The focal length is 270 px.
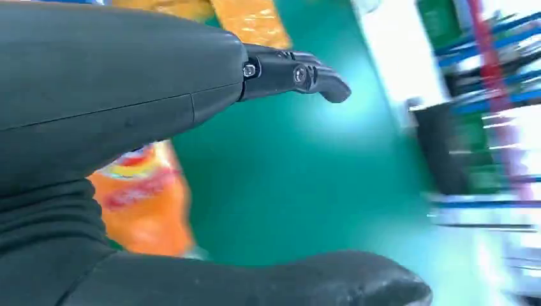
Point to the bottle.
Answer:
(143,204)

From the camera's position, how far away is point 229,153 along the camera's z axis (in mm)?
352

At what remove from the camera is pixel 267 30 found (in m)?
0.418
